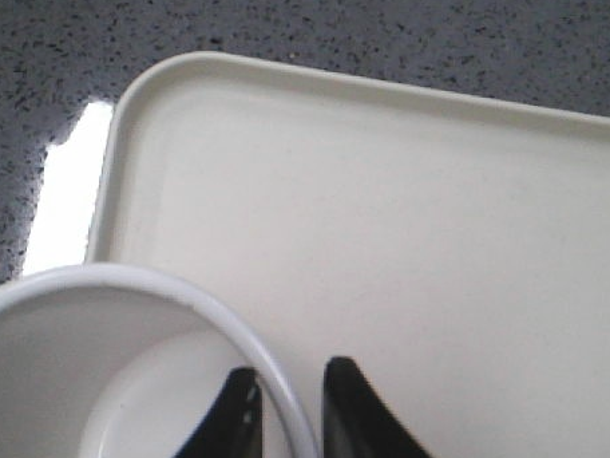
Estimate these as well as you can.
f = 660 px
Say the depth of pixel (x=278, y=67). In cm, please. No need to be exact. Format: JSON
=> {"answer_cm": 24}
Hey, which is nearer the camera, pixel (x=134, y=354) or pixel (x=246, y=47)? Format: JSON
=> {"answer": "pixel (x=134, y=354)"}
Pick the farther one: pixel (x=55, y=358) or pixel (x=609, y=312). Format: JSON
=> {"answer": "pixel (x=609, y=312)"}
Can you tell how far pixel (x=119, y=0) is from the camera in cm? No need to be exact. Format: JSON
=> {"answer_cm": 24}
